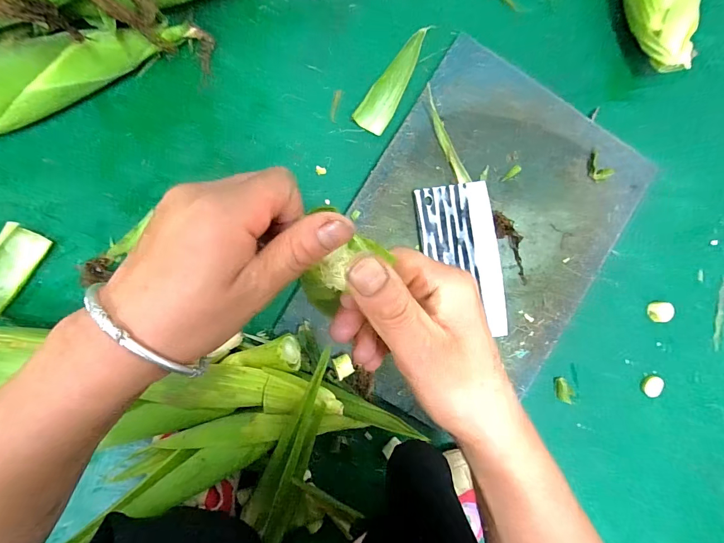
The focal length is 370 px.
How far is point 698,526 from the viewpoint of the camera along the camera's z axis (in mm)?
514

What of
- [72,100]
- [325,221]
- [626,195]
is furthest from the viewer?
[626,195]

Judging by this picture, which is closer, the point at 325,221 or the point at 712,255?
the point at 325,221

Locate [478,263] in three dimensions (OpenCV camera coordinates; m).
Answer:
(0.143, -0.009, 0.448)

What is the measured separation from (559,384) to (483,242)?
0.215 m

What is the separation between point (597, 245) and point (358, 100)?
0.355 meters

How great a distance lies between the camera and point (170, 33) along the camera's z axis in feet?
1.347

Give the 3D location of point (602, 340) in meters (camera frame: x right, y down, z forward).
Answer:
(0.321, 0.093, 0.489)

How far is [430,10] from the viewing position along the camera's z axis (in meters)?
0.475

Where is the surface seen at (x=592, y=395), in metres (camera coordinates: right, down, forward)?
(0.309, 0.166, 0.491)

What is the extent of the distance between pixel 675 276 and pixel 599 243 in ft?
0.443

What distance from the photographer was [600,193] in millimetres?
469

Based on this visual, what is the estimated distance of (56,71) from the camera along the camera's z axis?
14.80 inches

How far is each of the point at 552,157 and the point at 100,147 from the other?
1.808 feet

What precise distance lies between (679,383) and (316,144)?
22.83 inches

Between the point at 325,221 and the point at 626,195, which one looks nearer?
the point at 325,221

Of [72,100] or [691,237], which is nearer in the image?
[72,100]

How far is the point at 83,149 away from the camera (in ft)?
1.407

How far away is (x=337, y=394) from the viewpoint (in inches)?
16.48

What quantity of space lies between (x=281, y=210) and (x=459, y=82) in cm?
38.2

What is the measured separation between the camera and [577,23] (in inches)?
19.08

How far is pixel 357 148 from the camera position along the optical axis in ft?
1.501

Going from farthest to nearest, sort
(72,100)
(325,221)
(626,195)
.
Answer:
1. (626,195)
2. (72,100)
3. (325,221)
